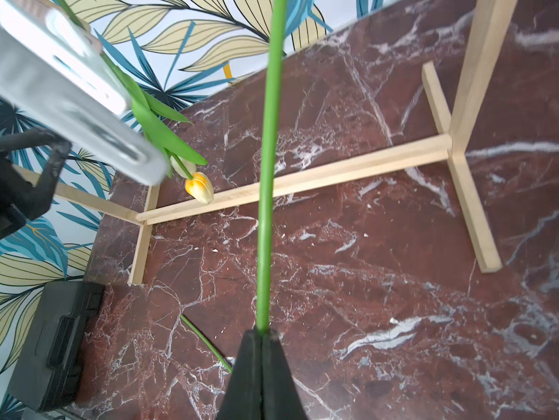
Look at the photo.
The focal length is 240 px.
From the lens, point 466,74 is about 8.7 inches away.
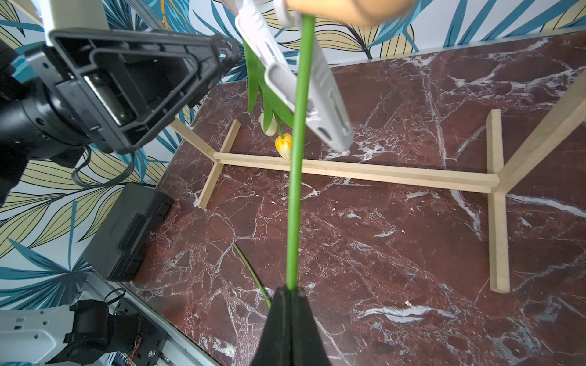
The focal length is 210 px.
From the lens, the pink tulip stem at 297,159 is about 3.2 inches away.
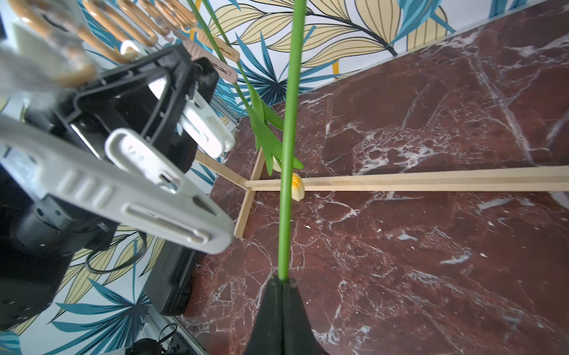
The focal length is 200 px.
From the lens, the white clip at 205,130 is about 4.8 inches away.
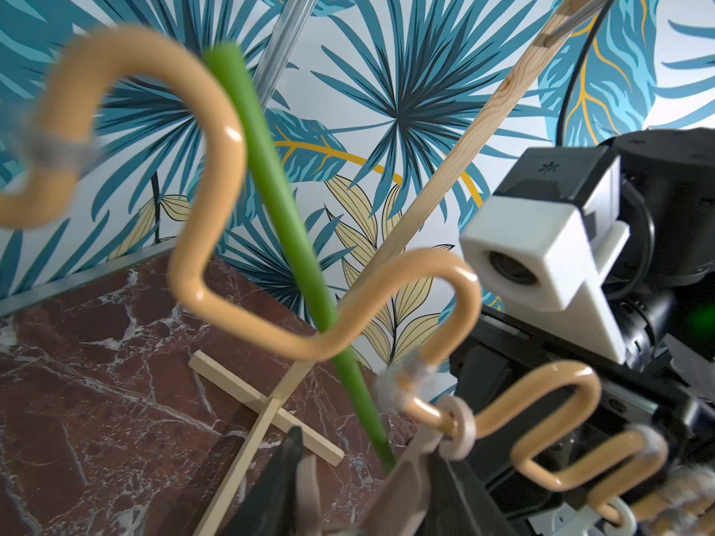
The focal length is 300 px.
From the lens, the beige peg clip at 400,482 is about 3.3 inches away.
